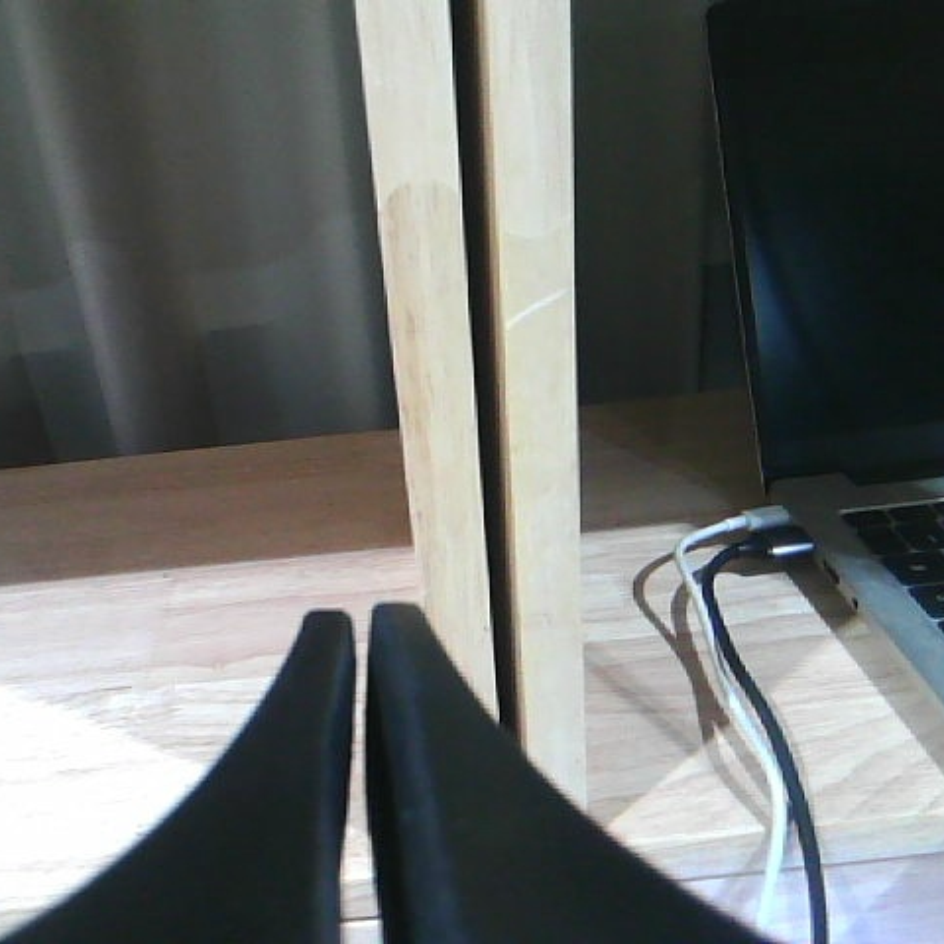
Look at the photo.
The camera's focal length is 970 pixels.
How far ahead of the fingertips, along the gripper's axis, is the light wooden board near (404, 34) in centimeters?
About 10.7 cm.
Does the end effector need a leftward or rightward shift to align with the light wooden board near (404, 34)?
Right.
tell me up or down in the wrist image to point at the light wooden board near (404, 34)
Up.
